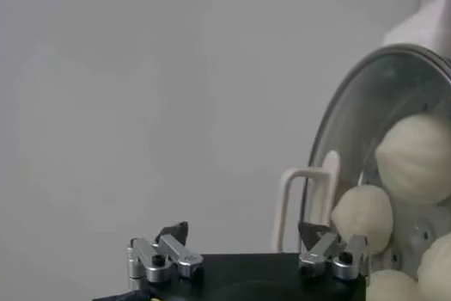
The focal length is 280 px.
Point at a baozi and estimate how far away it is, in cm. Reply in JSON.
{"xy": [421, 149], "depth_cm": 22.5}
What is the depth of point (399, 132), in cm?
24.0
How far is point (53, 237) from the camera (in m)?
0.581
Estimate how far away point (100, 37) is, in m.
0.534
